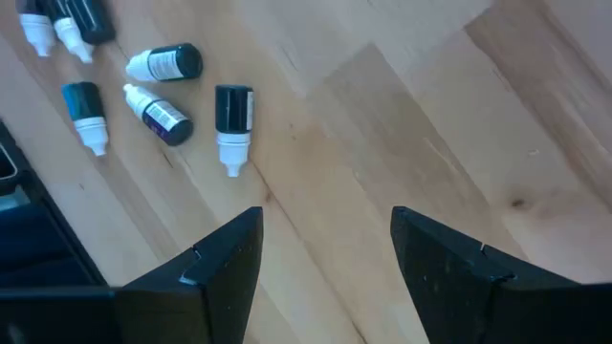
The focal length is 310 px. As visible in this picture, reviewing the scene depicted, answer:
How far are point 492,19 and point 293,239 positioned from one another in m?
0.137

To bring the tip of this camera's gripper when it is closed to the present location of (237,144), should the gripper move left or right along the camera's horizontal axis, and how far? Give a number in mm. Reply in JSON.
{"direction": "left", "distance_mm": 45}

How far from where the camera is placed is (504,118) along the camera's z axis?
12.5 cm

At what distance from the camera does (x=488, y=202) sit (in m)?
0.134

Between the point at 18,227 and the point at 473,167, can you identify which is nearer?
the point at 473,167

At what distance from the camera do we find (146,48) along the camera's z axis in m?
0.186

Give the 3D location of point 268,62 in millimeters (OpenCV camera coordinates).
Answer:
(-19, -55, 158)

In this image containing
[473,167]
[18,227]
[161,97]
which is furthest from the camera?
[18,227]

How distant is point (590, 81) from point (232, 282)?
0.459ft

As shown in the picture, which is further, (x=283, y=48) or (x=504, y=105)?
(x=283, y=48)

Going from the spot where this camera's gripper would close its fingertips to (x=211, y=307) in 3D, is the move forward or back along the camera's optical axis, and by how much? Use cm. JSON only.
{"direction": "back", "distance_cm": 4.7}

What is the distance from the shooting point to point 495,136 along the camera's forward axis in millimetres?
127

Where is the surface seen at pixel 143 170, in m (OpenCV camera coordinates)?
(-0.109, 0.000, 0.210)

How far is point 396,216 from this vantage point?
101 mm

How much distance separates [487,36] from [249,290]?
127 millimetres

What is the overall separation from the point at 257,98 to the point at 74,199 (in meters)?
0.191

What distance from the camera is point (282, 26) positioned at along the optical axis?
152mm

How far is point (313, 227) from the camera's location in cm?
16.9

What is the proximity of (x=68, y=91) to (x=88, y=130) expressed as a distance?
0.088 ft

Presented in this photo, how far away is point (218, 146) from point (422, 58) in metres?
0.107

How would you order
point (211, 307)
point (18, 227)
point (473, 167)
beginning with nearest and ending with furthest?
point (211, 307)
point (473, 167)
point (18, 227)

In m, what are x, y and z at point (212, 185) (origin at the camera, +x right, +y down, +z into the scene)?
(-0.056, 0.009, 0.190)

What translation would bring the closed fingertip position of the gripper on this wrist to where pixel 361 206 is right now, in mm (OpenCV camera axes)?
(18, -1, 47)

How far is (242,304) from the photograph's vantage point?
0.270 feet

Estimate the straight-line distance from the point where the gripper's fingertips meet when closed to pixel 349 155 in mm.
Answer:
52

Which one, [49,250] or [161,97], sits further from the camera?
[49,250]

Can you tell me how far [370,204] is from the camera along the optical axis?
0.154m
